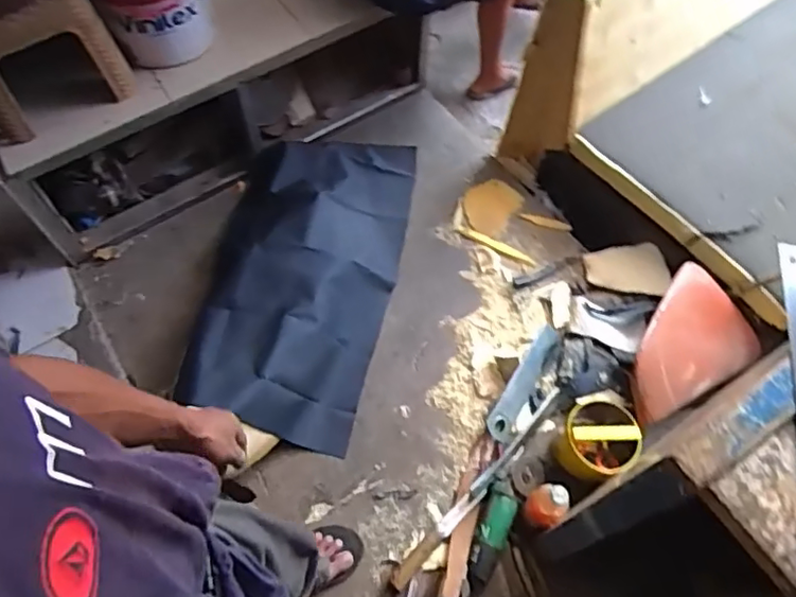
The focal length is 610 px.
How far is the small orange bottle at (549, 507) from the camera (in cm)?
123.1
